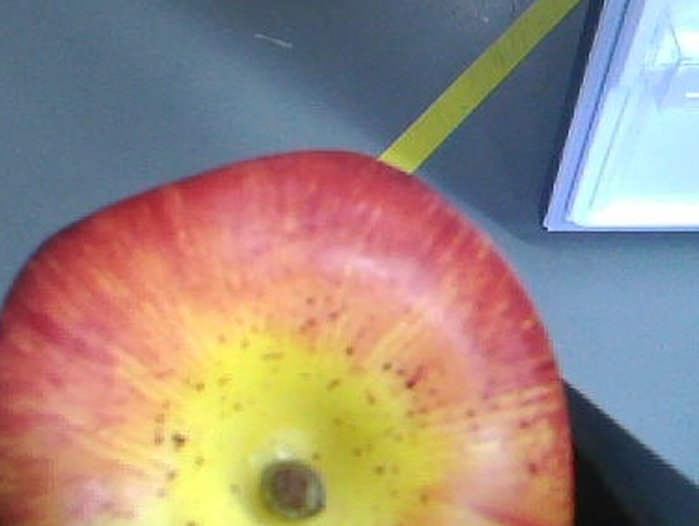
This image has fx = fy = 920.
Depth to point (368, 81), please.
Roughly 142.5 cm
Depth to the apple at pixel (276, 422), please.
Roughly 9.8 cm
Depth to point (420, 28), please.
Roughly 146.9 cm
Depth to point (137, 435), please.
Roughly 9.4 cm
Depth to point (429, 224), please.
Roughly 10.7 cm
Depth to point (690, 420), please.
Roughly 114.9 cm
